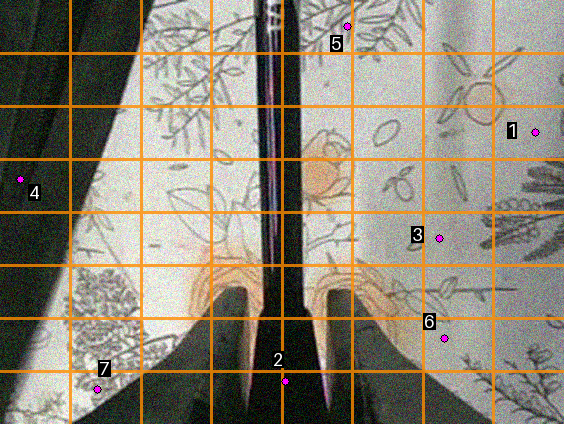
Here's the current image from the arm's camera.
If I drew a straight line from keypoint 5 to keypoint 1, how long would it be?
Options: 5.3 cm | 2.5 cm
5.3 cm
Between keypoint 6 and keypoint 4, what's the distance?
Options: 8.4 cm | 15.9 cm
15.9 cm
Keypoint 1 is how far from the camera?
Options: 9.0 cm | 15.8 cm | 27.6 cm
15.8 cm
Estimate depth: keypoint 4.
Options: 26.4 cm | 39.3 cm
26.4 cm
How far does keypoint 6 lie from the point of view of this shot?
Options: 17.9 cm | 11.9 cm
17.9 cm
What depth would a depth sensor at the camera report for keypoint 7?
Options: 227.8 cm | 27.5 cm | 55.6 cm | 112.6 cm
27.5 cm
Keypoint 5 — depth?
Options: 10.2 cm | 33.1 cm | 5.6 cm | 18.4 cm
18.4 cm
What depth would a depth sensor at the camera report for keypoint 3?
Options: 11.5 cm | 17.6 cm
17.6 cm
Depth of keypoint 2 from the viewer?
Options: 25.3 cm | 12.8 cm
12.8 cm
